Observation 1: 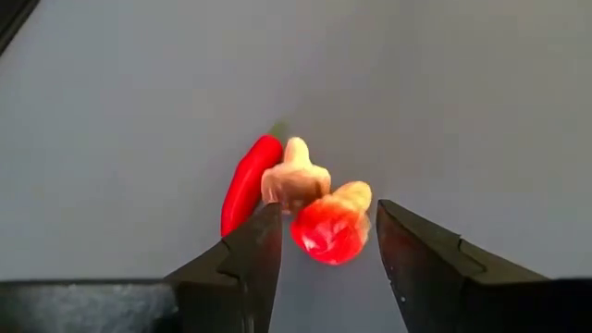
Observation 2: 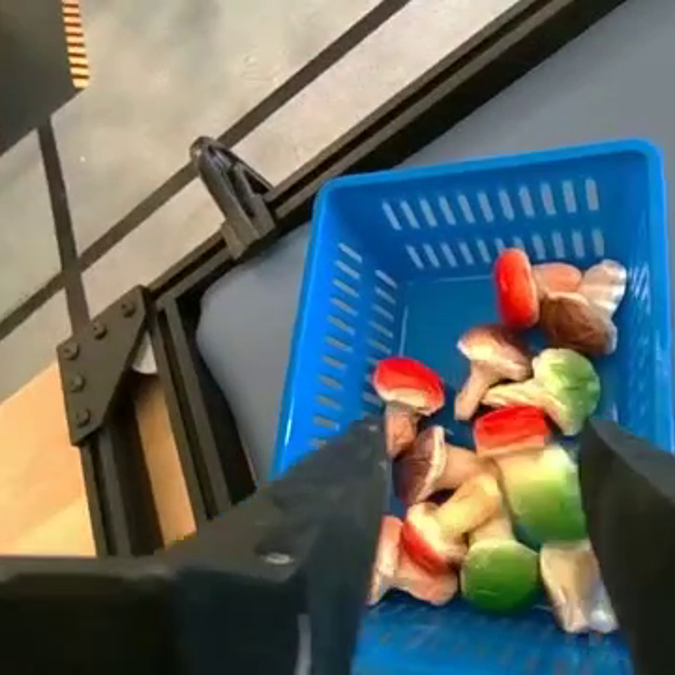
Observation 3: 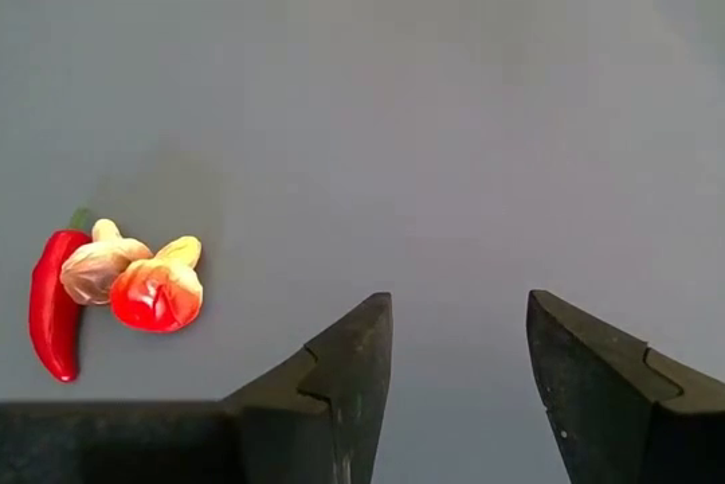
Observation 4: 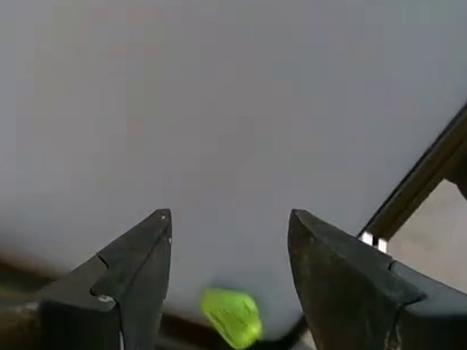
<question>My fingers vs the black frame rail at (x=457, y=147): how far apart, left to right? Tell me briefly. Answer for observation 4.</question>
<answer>Should be 5.6 inches to the right.</answer>
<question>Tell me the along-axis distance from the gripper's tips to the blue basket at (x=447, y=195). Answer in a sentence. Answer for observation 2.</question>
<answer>That'd be 4.3 inches.</answer>
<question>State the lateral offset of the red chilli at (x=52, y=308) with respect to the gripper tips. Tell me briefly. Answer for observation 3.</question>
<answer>Around 5.4 inches to the left.</answer>
